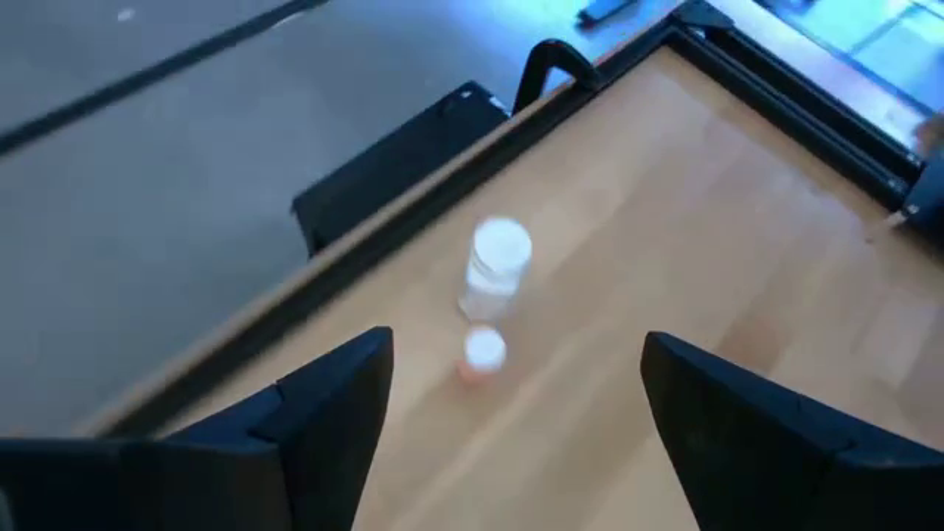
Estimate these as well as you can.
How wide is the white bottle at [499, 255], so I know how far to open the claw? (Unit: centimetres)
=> My estimate is 3.7 cm.
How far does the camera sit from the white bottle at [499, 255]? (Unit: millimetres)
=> Estimated at 310 mm.
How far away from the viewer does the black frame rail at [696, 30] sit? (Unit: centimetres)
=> Somewhere near 55.5 cm.
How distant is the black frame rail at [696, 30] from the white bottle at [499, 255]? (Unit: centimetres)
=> 44.0 cm or so.
